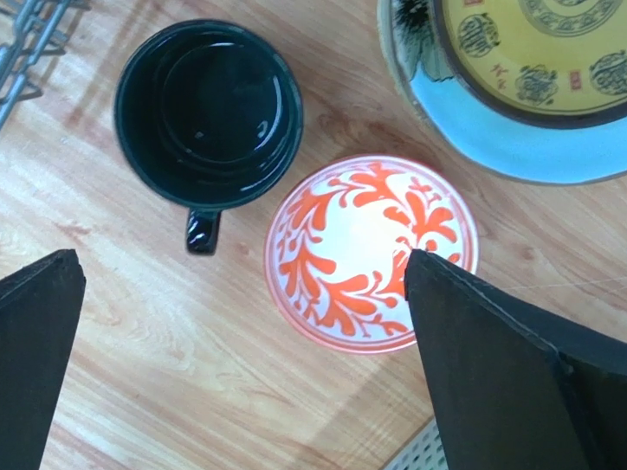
Q1. A person stands in front of the camera, facing it. Which of their hands, right or left, is nearer to the dark green mug?
A1. right

Q2. Is a right pan the correct fix for the dark green mug being off-centre?
A2. no

